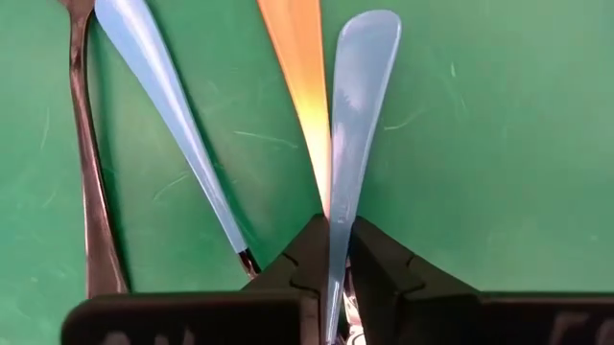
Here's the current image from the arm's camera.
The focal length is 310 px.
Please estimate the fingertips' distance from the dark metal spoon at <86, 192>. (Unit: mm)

approx. 87 mm

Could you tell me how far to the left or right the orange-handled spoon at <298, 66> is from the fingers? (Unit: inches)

0.5 in to the left

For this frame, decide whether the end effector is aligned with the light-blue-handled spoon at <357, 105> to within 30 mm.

nope

